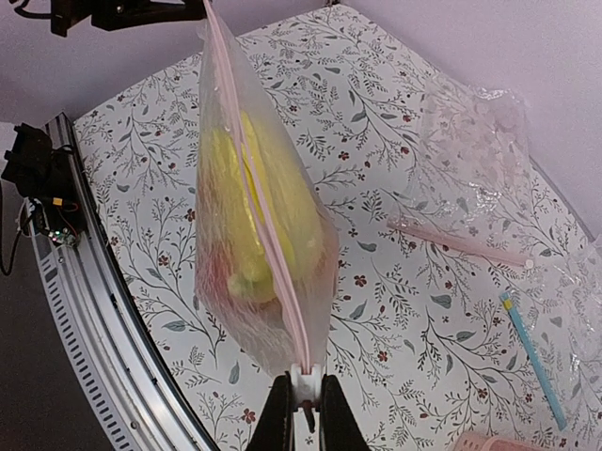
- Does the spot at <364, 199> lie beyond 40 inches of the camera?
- no
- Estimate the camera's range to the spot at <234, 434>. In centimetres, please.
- 33.2 centimetres
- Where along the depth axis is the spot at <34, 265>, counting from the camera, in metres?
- 0.402 metres
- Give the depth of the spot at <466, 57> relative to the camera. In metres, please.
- 0.533 metres
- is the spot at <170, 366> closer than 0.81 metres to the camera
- yes
